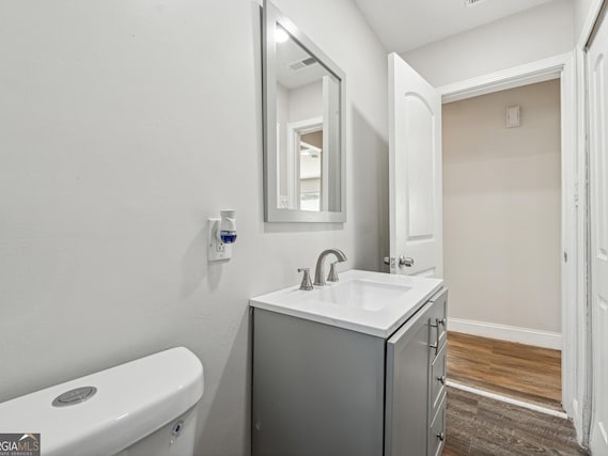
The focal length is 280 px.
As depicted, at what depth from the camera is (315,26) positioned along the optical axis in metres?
1.40

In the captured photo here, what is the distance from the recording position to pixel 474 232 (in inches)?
109

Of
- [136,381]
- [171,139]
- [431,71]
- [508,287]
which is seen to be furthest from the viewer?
[508,287]

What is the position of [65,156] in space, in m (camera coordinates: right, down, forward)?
(-0.50, -0.15, 0.61)

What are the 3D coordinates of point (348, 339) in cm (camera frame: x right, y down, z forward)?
(13, 31, 79)

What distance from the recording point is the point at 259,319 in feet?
3.34

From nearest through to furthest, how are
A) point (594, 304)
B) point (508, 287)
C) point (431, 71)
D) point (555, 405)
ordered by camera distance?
point (594, 304) → point (555, 405) → point (431, 71) → point (508, 287)

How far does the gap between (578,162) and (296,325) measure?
176cm

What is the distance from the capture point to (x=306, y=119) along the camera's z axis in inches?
53.8

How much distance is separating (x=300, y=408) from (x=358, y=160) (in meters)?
1.41

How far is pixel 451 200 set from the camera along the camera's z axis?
114 inches

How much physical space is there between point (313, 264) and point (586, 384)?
1527mm

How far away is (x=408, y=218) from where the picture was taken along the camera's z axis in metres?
1.70

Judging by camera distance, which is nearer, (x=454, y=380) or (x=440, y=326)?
(x=440, y=326)

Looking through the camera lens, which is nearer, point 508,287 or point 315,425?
point 315,425

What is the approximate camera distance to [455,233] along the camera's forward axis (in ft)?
9.40

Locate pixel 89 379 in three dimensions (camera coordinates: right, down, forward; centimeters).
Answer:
(-43, 30, 58)

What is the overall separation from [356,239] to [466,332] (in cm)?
191

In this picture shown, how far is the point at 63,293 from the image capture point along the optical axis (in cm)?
61

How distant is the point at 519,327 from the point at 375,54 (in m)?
2.68

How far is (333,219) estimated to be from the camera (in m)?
1.51

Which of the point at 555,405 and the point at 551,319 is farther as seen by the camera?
the point at 551,319

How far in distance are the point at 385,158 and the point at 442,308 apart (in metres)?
1.35
